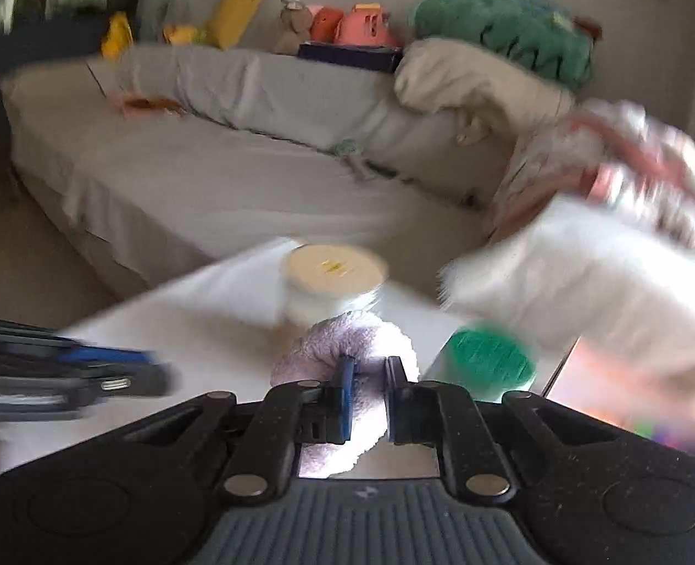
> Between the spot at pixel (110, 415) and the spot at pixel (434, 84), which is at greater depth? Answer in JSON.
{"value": "spot at pixel (434, 84)"}
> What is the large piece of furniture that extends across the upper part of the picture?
A sofa with a light grey cover.
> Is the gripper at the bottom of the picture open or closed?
The gripper is nearly closed, with only a narrow gap between its fingers.
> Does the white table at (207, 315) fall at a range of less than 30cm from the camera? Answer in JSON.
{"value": false}
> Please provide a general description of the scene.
The photo shows an indoor room with a black gripper in the foreground, facing a white surface that holds several items, including a container with a pale lid and a green-topped object. A fluffy, pale pinkish item is visible just beyond the gripper fingers. Behind the surface is a large piece of furniture draped in light fabric, with colourful objects and cloths placed along its back.
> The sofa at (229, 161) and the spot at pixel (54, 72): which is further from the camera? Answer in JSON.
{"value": "spot at pixel (54, 72)"}
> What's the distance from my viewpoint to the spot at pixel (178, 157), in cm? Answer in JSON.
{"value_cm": 95.9}
